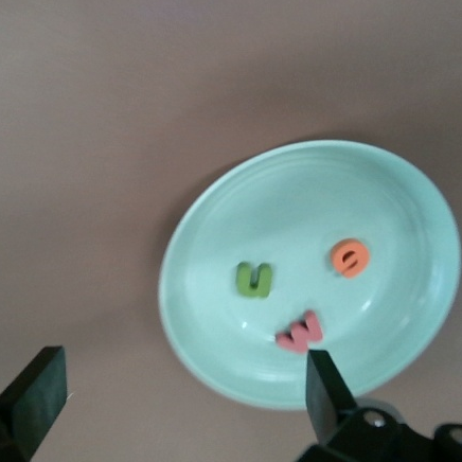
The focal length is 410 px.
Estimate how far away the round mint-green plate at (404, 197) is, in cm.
26.4
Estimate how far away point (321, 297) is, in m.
0.294
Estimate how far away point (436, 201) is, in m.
0.254
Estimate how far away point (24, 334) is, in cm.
29.2
